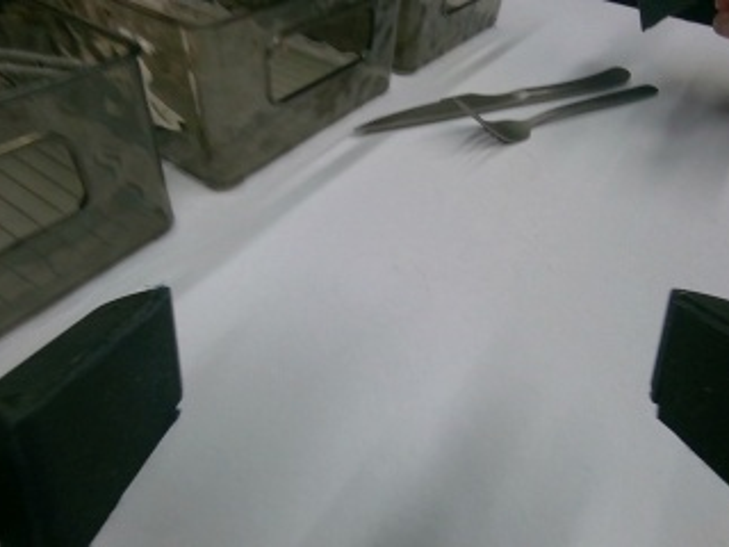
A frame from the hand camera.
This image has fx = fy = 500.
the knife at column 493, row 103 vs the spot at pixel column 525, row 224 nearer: The spot at pixel column 525, row 224.
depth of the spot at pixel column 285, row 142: 256 mm.
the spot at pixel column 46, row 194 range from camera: 218 mm.
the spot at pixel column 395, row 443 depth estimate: 160 mm.
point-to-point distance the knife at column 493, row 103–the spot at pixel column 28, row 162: 260 mm.
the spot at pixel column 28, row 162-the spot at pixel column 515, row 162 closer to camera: The spot at pixel column 28, row 162.
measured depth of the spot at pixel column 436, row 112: 303 mm.
